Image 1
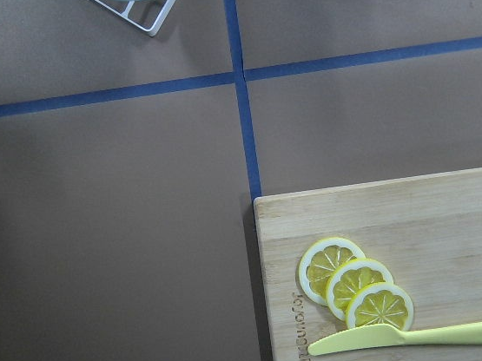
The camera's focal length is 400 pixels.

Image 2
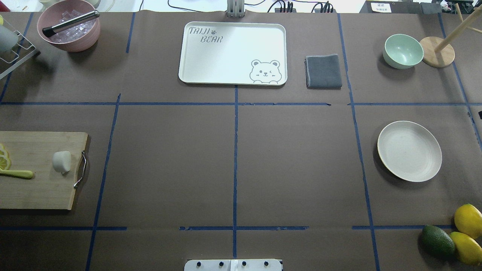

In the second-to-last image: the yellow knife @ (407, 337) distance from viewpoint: 34.1 centimetres
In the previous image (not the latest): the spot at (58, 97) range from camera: 35.7 centimetres
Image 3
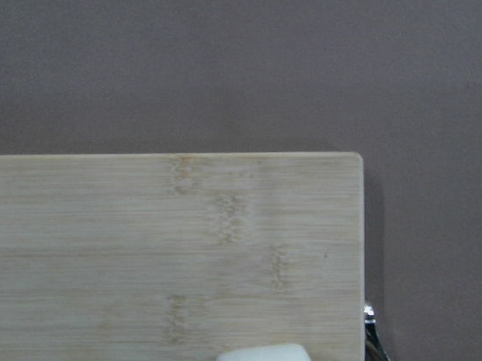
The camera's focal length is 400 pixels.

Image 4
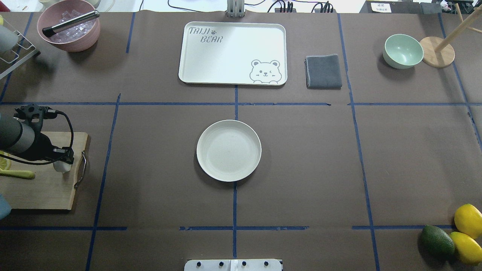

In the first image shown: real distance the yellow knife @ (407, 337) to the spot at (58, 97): 36.8 centimetres
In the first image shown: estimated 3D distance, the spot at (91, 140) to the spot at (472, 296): 36.0 centimetres
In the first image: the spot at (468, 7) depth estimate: 35.8 centimetres
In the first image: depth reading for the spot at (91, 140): 35.8 centimetres
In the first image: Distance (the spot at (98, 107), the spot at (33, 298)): 18.1 centimetres
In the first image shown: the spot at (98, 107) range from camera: 35.7 centimetres
